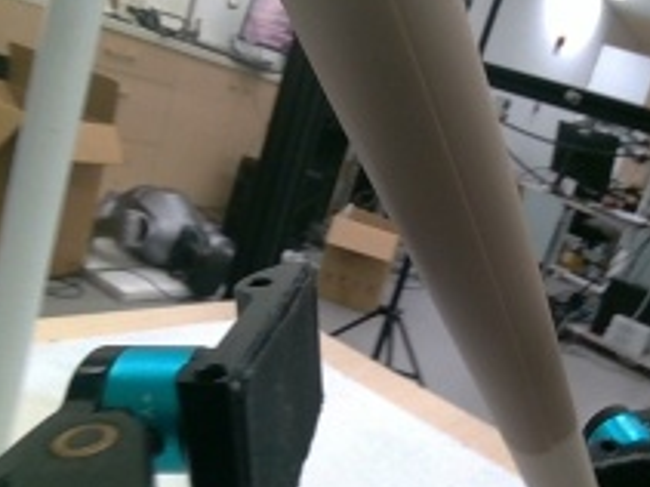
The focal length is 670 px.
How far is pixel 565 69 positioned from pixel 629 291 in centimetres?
200.6

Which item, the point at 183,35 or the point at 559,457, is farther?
the point at 183,35

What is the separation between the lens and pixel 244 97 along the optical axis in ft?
11.243

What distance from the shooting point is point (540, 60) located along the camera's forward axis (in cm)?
457.8

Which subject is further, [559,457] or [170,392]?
[559,457]

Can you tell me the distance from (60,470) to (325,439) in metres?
0.429

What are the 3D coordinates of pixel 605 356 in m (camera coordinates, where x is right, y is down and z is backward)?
(1.481, 0.593, -3.339)

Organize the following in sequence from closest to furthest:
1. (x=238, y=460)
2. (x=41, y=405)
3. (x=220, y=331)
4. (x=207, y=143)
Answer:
1. (x=238, y=460)
2. (x=41, y=405)
3. (x=220, y=331)
4. (x=207, y=143)

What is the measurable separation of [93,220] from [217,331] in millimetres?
2115

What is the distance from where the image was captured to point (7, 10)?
8.224ft

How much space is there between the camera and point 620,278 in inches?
132.38

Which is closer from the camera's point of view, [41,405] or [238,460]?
[238,460]

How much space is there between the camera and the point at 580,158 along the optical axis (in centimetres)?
348.0

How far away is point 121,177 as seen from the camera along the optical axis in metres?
3.008

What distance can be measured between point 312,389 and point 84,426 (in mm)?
35

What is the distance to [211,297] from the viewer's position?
249.5 cm

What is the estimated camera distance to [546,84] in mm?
1064

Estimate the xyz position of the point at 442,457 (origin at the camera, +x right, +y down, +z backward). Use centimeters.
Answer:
(8.8, 16.2, -49.1)

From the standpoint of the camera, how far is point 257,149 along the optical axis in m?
3.574

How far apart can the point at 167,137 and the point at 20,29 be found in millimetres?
740

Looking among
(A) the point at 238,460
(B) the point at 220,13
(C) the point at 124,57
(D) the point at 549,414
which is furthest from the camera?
(B) the point at 220,13

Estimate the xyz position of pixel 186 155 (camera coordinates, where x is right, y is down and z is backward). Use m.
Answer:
(-0.619, -0.398, -3.239)

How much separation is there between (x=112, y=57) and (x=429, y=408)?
2.582 m
